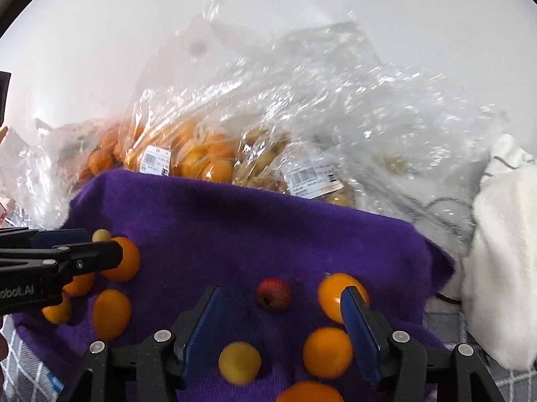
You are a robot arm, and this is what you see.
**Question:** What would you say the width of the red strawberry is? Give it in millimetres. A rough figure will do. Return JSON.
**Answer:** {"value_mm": 24}

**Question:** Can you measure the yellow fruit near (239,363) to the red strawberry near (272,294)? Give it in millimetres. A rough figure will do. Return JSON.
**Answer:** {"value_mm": 52}

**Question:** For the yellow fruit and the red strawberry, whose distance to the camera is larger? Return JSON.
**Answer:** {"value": "red strawberry"}

